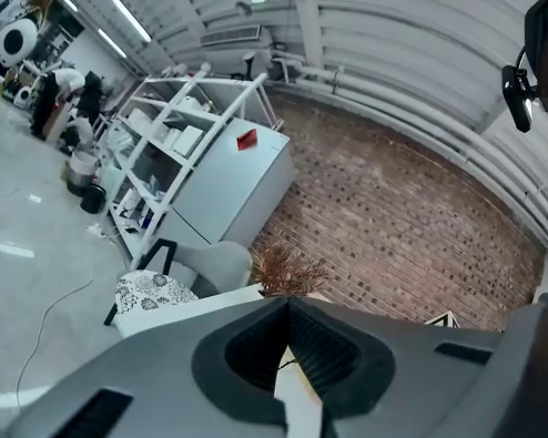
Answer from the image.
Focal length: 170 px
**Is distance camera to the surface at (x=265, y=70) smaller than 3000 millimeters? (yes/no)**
yes

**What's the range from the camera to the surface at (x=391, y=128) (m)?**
around 1.437 meters

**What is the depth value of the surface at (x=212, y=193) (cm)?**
around 108.4 centimeters

